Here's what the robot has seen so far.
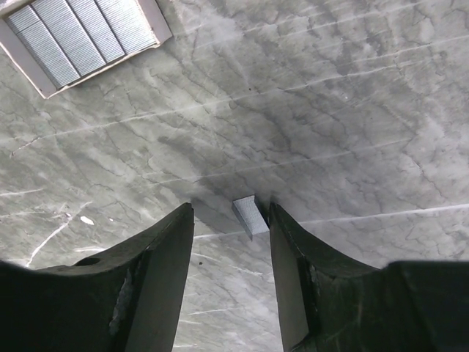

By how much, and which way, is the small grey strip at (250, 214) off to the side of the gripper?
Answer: 1.1 cm to the right
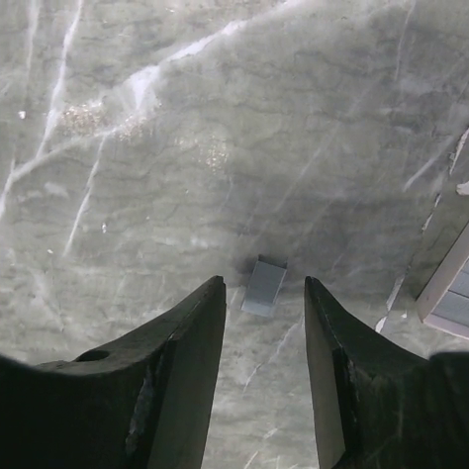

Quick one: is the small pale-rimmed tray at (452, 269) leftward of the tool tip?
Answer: no
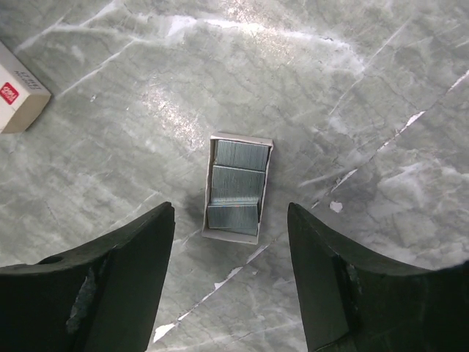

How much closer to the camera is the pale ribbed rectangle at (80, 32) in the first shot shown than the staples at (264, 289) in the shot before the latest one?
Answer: 6.7 cm
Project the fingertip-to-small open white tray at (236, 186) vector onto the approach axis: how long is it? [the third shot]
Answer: 1.3 cm
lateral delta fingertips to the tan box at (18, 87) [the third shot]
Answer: 10.4 cm to the left
